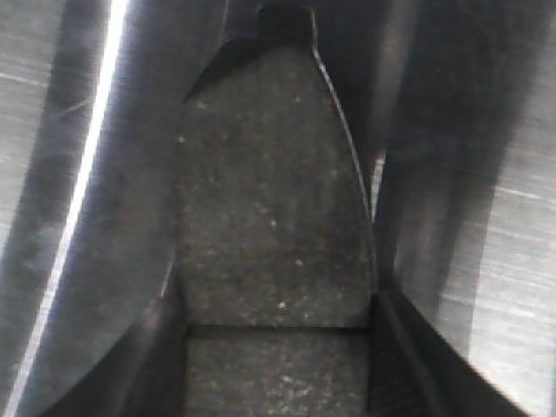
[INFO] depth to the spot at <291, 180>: 0.11 meters.
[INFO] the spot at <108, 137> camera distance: 0.13 meters.
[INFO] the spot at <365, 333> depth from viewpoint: 0.12 meters.
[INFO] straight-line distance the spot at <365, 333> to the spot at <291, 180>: 0.03 meters.
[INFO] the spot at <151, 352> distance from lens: 0.10 meters.
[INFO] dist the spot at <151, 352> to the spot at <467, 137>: 0.07 meters.
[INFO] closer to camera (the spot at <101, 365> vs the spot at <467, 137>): The spot at <101, 365>.
